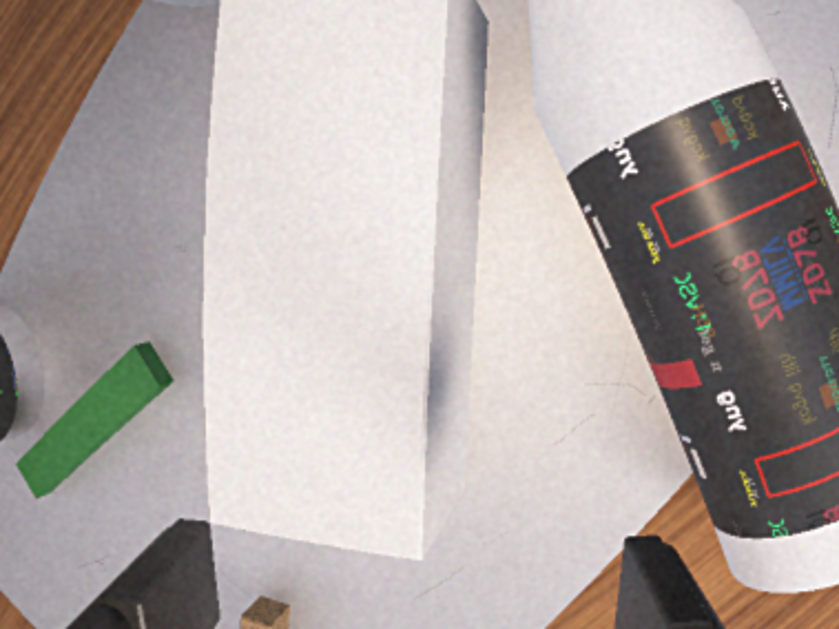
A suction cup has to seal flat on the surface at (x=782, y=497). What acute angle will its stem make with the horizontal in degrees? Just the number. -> 65
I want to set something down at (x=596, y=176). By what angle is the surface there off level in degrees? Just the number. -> 52
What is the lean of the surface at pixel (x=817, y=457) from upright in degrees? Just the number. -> 86
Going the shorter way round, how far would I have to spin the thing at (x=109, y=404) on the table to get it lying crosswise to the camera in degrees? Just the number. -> 36
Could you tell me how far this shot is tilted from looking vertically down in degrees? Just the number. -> 16
